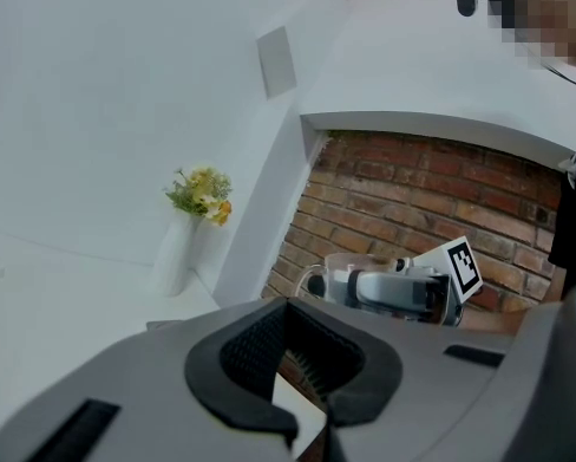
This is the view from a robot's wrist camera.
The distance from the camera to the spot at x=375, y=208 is 48.2cm.
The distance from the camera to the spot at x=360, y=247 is 48.7cm.
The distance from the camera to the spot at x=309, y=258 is 57.6cm.
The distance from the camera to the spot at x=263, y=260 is 64.0cm.
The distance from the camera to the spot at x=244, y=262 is 58.0cm.
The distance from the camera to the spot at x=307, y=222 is 60.6cm.
